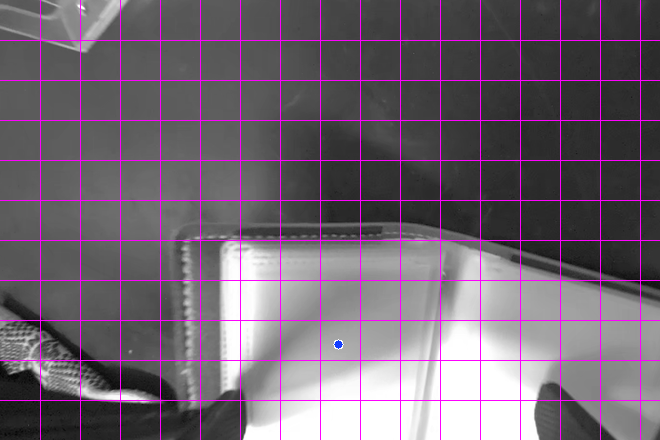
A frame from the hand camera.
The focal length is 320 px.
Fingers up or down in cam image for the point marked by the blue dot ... up
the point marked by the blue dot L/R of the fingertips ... left
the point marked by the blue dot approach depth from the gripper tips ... 0.005 m
